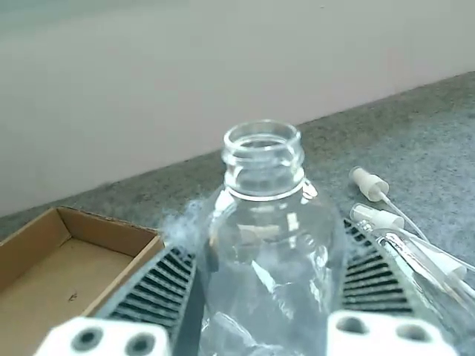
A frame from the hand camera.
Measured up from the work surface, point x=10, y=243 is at 3.8 cm.
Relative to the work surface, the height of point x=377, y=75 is 3.9 cm.
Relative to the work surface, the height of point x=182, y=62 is 12.9 cm.
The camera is 21.6 cm above the work surface.
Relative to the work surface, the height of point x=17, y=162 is 6.4 cm.
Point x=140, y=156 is 2.4 cm above the work surface.
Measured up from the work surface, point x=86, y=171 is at 2.6 cm.
